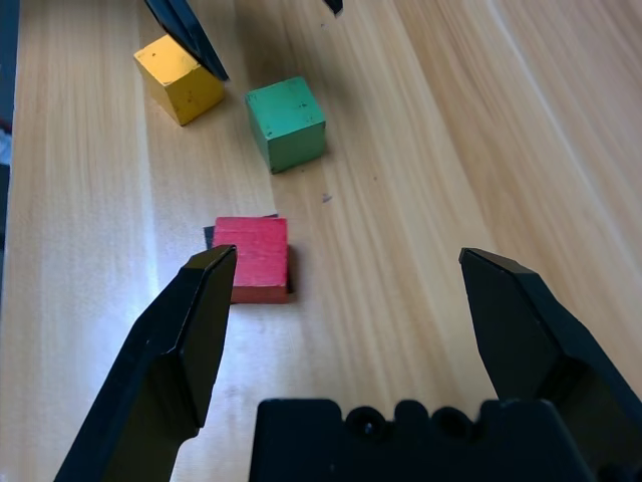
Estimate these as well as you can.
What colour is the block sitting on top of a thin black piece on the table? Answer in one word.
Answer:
Red
Would the point at (354, 163) be more than 700mm from the camera in this shot? (yes/no)
Answer:
no
Can you tell me which is farther away, the red block at pixel (253, 259) or the point at (526, 321)?
Answer:
My answer is the red block at pixel (253, 259).
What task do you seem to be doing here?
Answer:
Picking up or arranging coloured blocks
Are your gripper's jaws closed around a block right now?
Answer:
No, they're open and empty.
